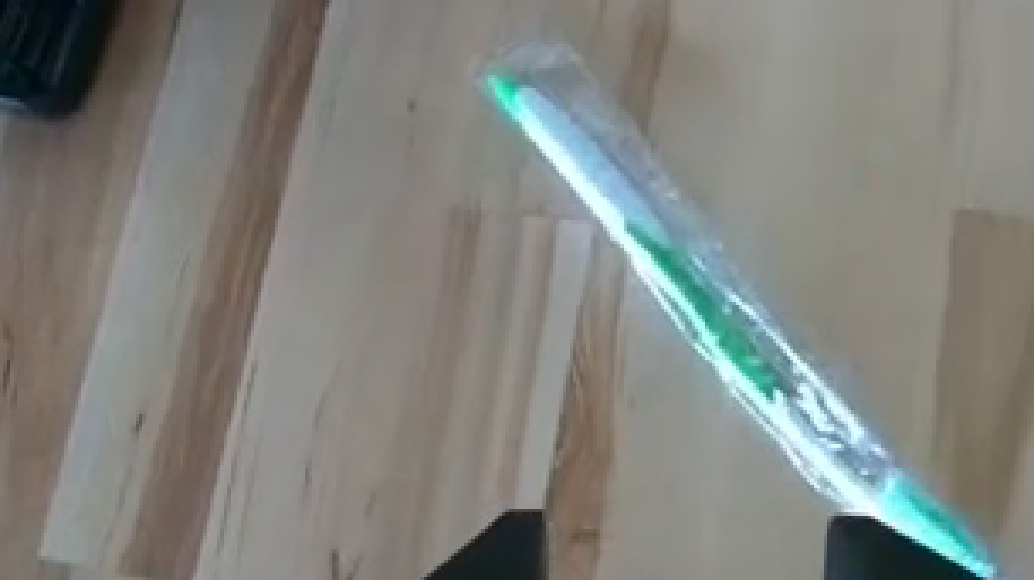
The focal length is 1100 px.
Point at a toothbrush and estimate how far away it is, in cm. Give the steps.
Location: (550, 100)
Opposite edges: (698, 355), (761, 302)
Apparent size = sqrt((761 - 698)^2 + (355 - 302)^2) = 82 px
Actual size: about 2.1 cm
Distance from the camera = focal length * actual size / apparent size = 1100 * 2.1 / 82 = 28.2 cm
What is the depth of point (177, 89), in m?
0.316
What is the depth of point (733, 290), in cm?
28.1
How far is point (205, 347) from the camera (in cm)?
29.9
